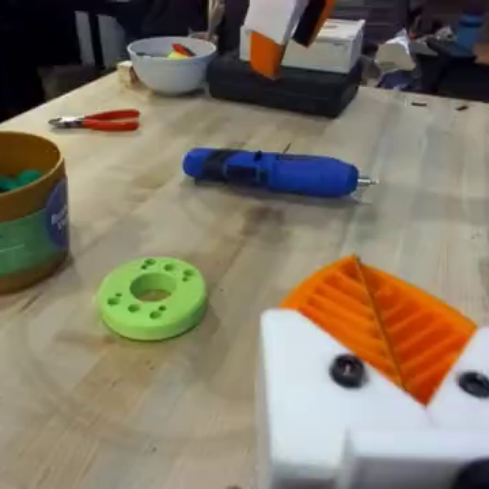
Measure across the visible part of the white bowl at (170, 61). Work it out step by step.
True size ~ 12.5 cm
Opposite edges: (132, 65), (207, 65)
Size in the image = 207 - 132 = 75 px
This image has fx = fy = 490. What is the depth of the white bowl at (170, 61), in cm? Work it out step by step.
Distance from the camera = focal length * true size / size in the image = 490 * 12.5 / 75 = 81.7 cm
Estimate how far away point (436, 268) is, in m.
0.476
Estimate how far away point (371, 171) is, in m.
0.640
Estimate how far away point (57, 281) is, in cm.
44.5
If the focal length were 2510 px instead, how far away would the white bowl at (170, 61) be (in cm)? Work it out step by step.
Distance from the camera = focal length * true size / size in the image = 2510 * 12.5 / 75 = 418.3 cm
